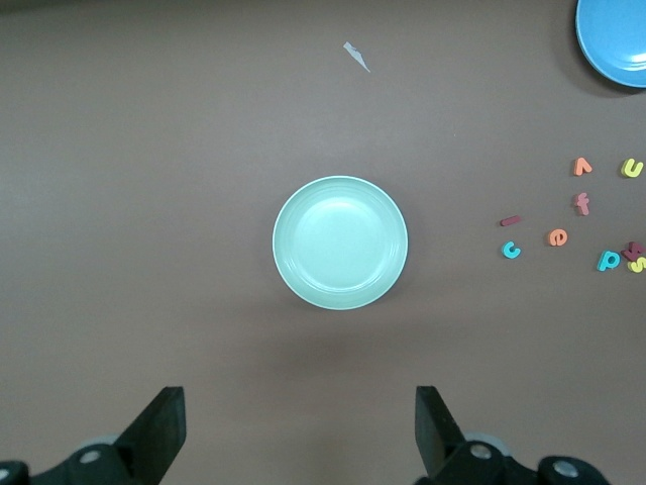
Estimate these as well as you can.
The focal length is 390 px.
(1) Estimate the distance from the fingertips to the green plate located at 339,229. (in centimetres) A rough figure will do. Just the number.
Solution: 43
